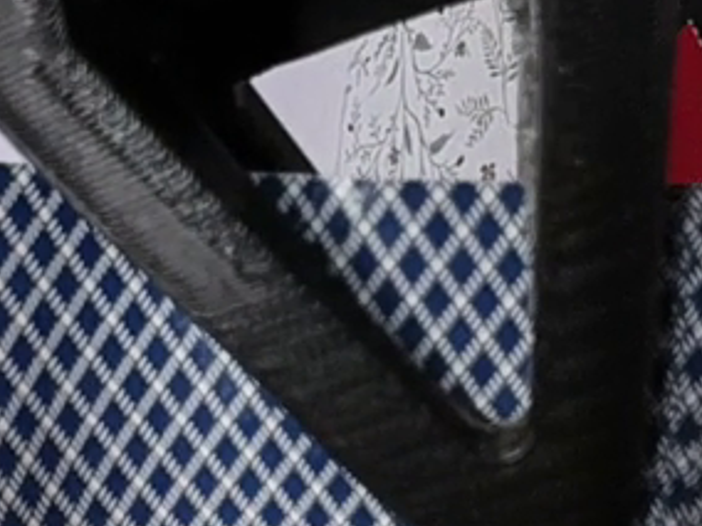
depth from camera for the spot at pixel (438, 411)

69 millimeters

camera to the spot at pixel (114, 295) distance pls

69 millimeters

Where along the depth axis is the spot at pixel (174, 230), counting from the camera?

64 millimeters

